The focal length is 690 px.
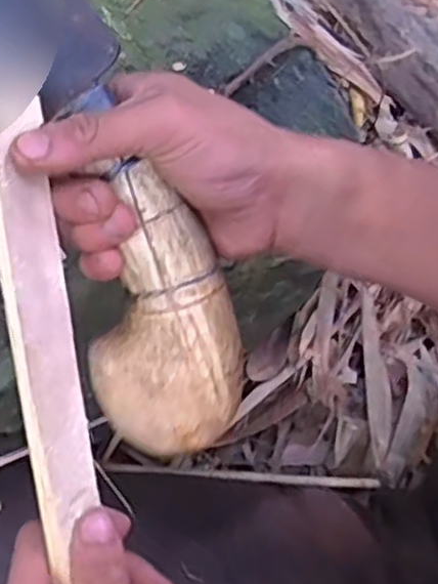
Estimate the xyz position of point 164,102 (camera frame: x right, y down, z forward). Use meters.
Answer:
(-0.022, -0.075, 0.266)

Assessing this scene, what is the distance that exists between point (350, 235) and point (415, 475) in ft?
1.281

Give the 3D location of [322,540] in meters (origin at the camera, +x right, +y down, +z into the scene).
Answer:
(0.069, 0.168, 0.521)

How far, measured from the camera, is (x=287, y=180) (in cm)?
29.5

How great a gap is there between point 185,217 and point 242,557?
0.960ft

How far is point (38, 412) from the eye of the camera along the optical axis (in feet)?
0.922

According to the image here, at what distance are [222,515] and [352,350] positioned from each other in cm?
18.6

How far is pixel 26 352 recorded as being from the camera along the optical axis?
27.2 cm

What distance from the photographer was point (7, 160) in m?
0.257

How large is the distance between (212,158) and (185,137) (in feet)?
0.048

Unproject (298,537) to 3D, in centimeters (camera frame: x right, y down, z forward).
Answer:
(5.2, 16.5, 51.6)

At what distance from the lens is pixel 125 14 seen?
16.13 inches

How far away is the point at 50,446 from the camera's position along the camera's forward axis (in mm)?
286

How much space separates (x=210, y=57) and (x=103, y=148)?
0.646ft

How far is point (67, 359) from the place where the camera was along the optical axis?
0.969 feet

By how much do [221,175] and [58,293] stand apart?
84 mm

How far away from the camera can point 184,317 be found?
0.306 metres

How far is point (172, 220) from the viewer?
29.3 cm
